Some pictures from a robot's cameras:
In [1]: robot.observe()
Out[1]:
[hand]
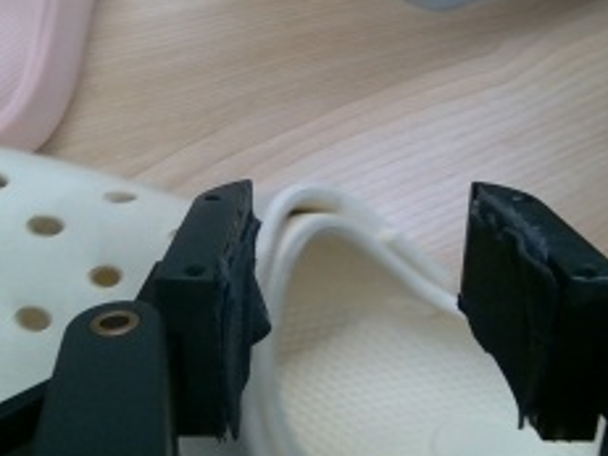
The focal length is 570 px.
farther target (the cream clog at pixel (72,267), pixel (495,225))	the cream clog at pixel (72,267)
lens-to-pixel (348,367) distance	21 cm
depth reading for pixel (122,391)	6 cm
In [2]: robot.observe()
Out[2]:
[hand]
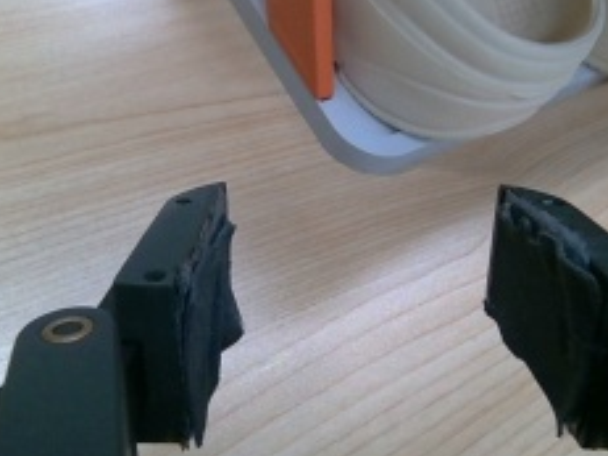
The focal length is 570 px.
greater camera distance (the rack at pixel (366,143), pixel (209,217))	the rack at pixel (366,143)
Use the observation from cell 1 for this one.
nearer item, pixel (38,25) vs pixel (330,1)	pixel (38,25)
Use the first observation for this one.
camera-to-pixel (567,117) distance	29 cm
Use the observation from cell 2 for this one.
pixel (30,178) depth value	18 cm
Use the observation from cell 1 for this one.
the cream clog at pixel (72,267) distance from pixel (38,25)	11 cm
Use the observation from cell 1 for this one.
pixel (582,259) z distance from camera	8 cm
